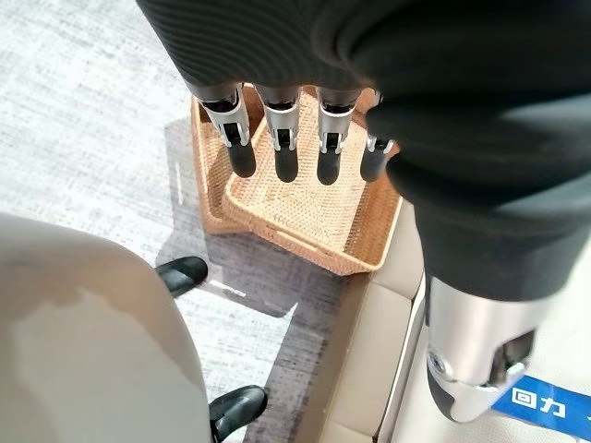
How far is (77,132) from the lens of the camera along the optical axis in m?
0.56

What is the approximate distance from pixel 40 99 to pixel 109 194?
0.22 m

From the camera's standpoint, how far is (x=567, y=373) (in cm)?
33.9

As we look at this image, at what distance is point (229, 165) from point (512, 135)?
64.5 centimetres

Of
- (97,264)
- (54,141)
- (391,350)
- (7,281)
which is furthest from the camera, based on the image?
(54,141)

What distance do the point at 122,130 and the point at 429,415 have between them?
73.3cm

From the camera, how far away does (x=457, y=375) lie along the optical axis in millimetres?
81

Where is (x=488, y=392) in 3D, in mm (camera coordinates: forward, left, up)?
(82, -53, -43)

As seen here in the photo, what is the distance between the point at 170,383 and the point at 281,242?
0.32 metres

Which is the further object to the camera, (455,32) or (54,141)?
(54,141)

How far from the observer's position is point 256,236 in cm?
65.4

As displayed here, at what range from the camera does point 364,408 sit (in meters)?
0.43

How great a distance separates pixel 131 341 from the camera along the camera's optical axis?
18.5cm

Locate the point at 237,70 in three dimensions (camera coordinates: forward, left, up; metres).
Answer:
(0.085, 0.019, 0.050)

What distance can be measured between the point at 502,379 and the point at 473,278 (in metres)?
0.04

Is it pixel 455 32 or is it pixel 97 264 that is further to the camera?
pixel 97 264

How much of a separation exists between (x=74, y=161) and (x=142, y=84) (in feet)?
0.70

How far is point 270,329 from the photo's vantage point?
0.63 metres

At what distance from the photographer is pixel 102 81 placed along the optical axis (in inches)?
23.07

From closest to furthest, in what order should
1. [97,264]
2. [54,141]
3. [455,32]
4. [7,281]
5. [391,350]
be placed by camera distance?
[455,32] < [7,281] < [97,264] < [391,350] < [54,141]

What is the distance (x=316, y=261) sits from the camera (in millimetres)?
537

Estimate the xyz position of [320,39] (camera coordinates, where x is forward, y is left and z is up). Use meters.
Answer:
(0.061, -0.004, 0.042)

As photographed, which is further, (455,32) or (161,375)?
(161,375)
